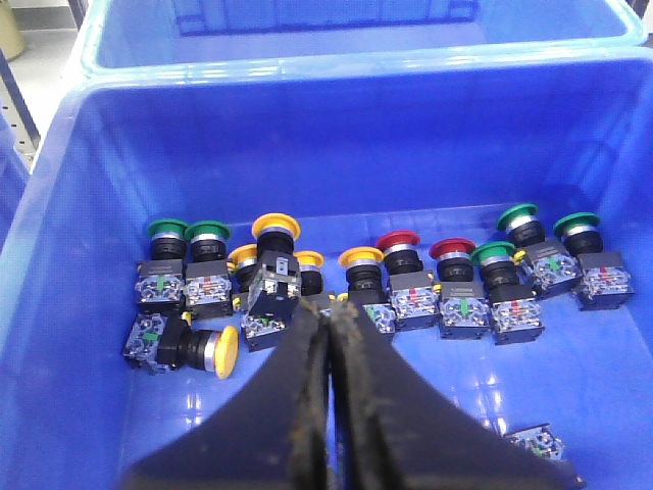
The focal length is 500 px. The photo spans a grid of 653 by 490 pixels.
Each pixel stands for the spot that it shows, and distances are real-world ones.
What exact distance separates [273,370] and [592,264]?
1.283ft

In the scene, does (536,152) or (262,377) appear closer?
(262,377)

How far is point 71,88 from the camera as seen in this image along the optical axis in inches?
13.15

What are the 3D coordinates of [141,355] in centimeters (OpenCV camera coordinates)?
(-13.3, 9.5, 35.9)

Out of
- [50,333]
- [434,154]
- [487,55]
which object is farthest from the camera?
[434,154]

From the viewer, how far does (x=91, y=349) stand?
1.024 ft

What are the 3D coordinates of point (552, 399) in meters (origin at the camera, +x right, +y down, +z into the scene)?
(0.164, 0.129, 0.369)

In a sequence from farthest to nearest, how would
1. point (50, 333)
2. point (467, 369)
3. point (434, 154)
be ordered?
point (434, 154), point (467, 369), point (50, 333)

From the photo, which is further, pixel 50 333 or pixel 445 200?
pixel 445 200

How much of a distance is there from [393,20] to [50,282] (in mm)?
556

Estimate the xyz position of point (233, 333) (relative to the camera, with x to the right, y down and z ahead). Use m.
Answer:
(-0.069, 0.082, 0.369)

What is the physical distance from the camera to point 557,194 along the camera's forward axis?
472mm

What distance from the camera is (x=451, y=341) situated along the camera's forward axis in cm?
39.7

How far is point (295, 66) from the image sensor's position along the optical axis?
1.148 feet

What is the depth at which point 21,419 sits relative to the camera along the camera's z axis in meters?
0.23

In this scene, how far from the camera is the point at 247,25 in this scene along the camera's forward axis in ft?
2.18

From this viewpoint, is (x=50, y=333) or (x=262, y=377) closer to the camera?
(x=262, y=377)

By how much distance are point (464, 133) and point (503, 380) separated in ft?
0.63

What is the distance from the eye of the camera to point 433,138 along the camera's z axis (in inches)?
15.80

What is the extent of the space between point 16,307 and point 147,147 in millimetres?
169

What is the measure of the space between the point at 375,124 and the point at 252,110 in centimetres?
9.4

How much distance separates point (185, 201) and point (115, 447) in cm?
19.3

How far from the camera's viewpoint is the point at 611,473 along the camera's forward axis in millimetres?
337
